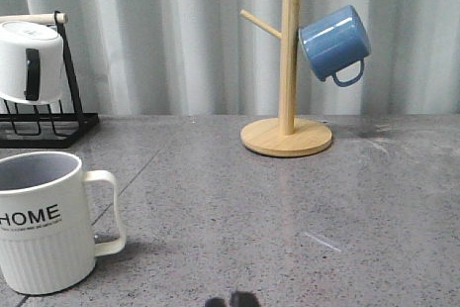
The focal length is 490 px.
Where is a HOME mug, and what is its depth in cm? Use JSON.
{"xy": [30, 194], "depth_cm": 35.2}
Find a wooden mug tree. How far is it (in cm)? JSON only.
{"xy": [287, 135], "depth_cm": 67.1}
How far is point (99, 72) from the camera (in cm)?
84.1
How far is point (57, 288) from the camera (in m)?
0.40
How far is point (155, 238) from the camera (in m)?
0.47
